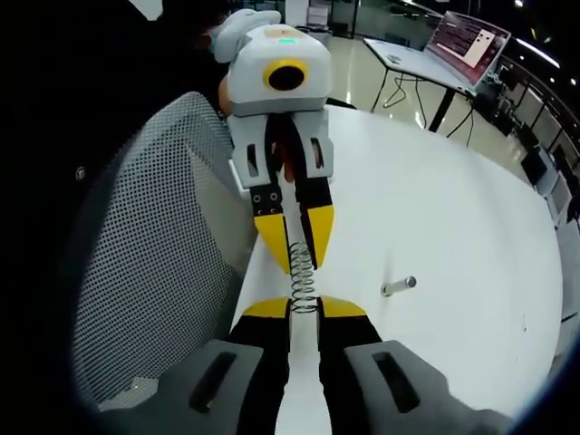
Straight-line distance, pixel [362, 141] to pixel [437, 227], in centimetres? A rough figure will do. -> roughly 21 cm
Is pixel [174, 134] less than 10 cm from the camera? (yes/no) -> no
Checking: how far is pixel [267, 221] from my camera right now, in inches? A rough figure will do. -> roughly 5 in
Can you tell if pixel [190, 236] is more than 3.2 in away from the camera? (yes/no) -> yes
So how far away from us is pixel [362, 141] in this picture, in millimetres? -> roughly 331 mm
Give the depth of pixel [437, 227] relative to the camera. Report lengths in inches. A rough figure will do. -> roughly 9 in
